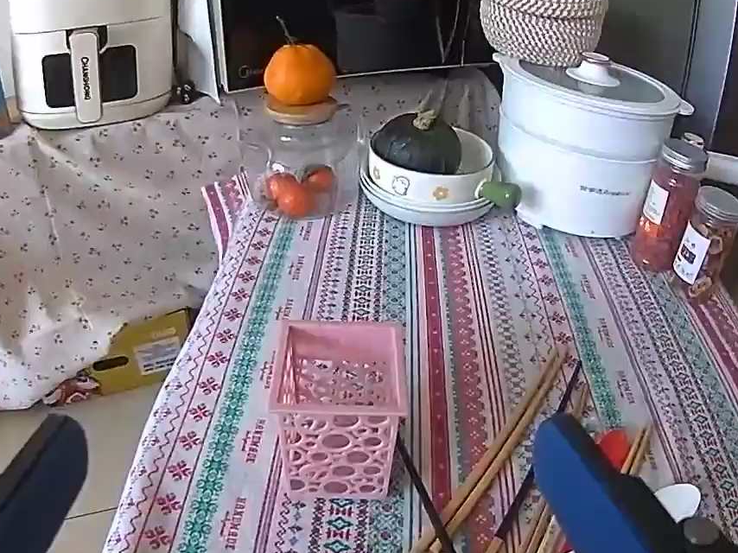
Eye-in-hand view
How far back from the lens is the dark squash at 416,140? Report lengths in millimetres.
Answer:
Close to 568 mm.
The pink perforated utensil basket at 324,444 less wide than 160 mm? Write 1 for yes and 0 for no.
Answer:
1
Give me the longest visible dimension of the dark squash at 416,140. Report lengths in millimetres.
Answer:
I'd put the dark squash at 416,140 at 102 mm.
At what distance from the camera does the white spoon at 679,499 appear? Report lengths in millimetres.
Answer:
Maybe 282 mm.
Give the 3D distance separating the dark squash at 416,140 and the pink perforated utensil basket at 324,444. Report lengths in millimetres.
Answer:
Straight line: 380 mm.
